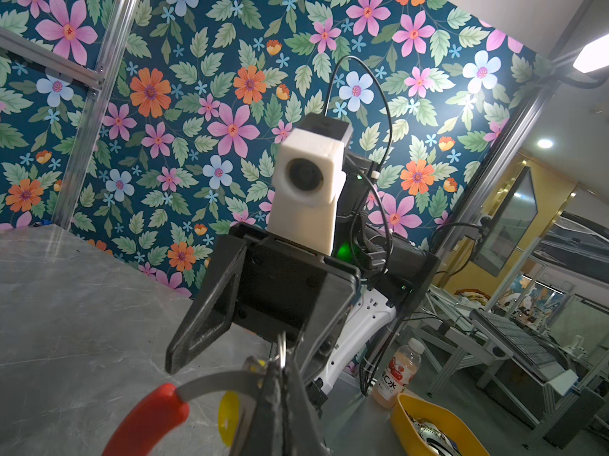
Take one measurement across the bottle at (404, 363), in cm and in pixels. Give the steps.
Physical size ≈ 19.8 cm
Opposite edges: (379, 403), (419, 341)
Size in pixels = sqrt((419 - 379)^2 + (403 - 341)^2) = 74 px
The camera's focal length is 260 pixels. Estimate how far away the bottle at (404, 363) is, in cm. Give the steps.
Depth = focal length * physical size / size in pixels = 260 * 19.8 / 74 = 69.6 cm
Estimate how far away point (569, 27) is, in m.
0.669
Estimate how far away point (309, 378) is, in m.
0.136
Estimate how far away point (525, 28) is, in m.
0.673
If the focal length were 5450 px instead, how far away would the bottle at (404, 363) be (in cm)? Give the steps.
Depth = focal length * physical size / size in pixels = 5450 * 19.8 / 74 = 1458.2 cm
